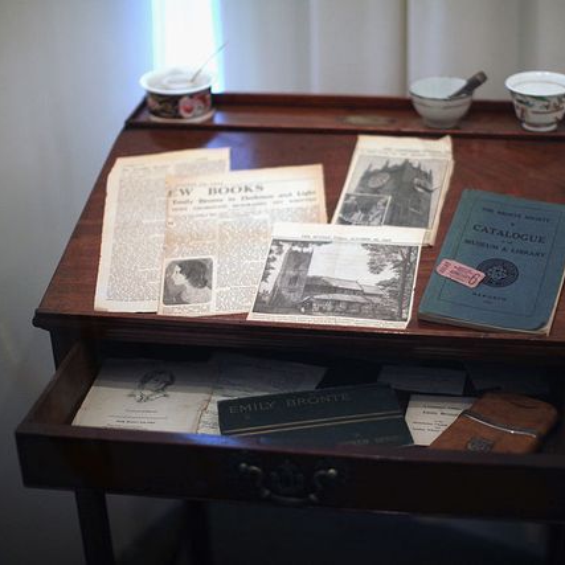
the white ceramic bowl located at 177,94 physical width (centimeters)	8.3
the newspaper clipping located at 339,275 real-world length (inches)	6.5
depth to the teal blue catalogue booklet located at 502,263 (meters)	1.784
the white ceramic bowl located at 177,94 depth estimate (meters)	2.000
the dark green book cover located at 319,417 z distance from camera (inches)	69.0
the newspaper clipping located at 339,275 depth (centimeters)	178.8
